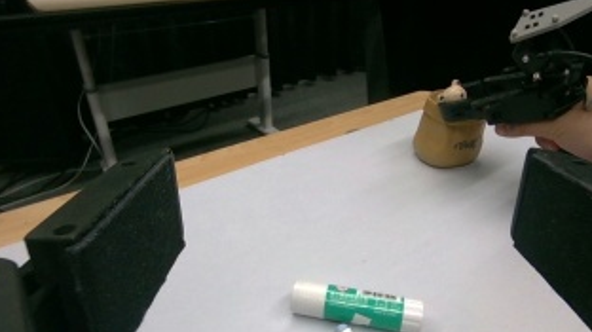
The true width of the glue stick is 2.3 centimeters.
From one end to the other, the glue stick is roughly 9.4 centimeters.
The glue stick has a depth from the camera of 30.2 centimeters.
